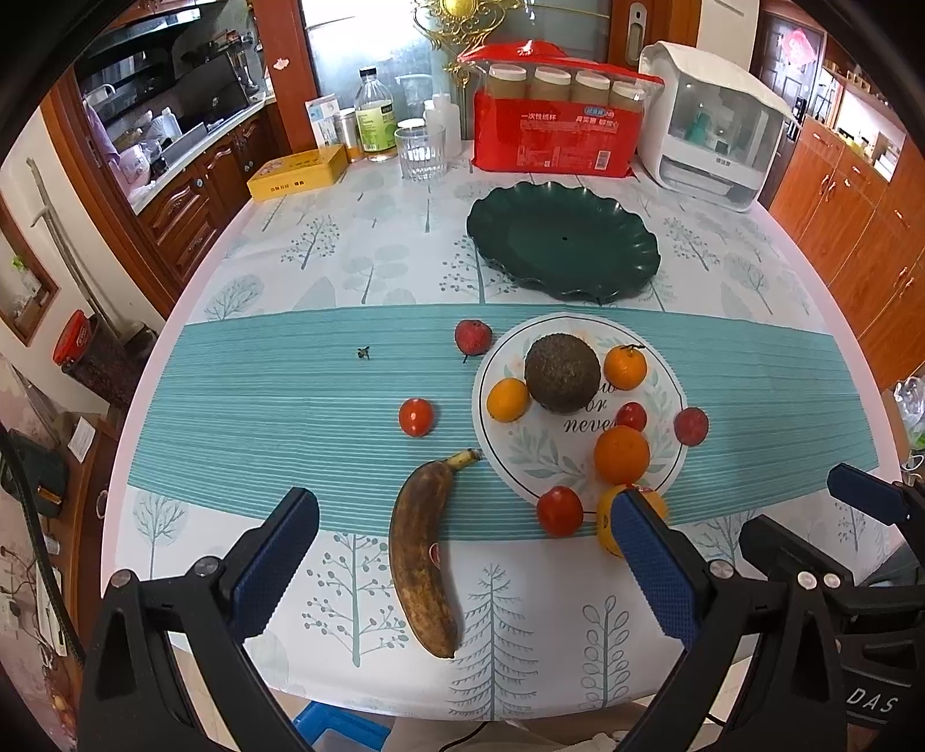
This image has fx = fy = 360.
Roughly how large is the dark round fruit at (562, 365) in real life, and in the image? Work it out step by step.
Real size ≈ 6.3 cm
Endpoints: (562, 333), (562, 413)
Size in pixels = 413 - 333 = 80 px
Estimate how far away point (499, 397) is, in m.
0.277
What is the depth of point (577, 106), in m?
0.390
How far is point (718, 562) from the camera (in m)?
0.064
